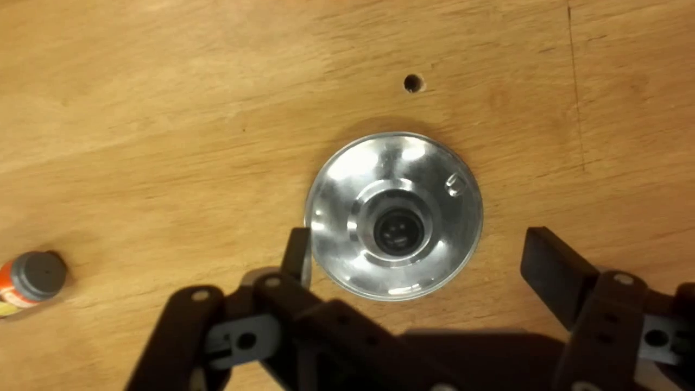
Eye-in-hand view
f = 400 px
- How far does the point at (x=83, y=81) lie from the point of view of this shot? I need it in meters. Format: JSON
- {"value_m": 0.206}
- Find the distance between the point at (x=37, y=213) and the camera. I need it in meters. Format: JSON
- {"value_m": 0.226}
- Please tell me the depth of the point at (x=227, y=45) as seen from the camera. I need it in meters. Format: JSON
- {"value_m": 0.200}
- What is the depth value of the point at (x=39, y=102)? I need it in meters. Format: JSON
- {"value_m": 0.210}
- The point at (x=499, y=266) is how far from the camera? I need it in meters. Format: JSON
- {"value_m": 0.230}
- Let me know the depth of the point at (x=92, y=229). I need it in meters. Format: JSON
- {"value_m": 0.228}
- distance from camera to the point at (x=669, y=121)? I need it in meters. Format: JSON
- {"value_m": 0.207}
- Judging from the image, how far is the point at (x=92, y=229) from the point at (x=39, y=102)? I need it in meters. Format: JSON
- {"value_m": 0.073}
